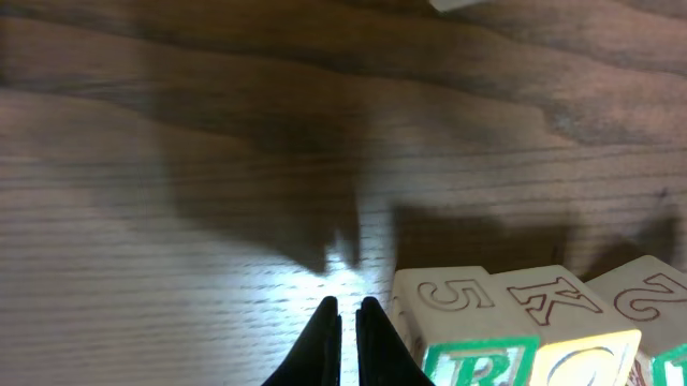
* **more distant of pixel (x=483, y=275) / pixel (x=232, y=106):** pixel (x=483, y=275)
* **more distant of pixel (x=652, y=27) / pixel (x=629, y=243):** pixel (x=629, y=243)
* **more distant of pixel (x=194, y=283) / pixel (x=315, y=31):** pixel (x=194, y=283)
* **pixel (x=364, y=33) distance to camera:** 0.08 meters
